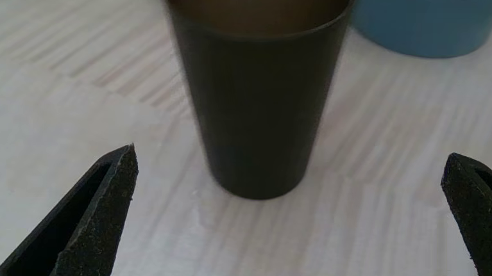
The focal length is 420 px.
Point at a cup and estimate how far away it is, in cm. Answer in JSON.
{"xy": [256, 68], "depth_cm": 16.5}
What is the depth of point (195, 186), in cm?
26.1
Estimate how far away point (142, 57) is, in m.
0.34
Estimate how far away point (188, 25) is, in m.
0.16
